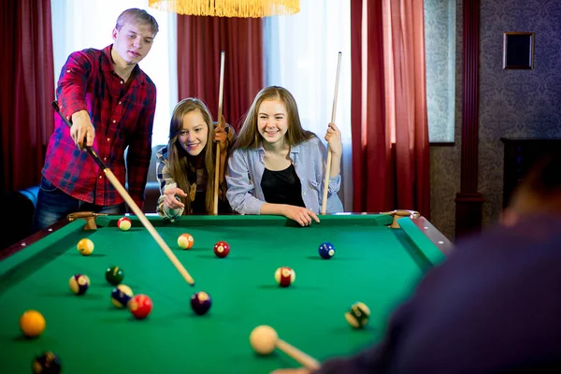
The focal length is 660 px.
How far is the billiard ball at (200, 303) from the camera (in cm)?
149.2
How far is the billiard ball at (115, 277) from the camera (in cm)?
176.2
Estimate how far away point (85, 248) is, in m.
2.143
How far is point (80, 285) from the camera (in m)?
1.690
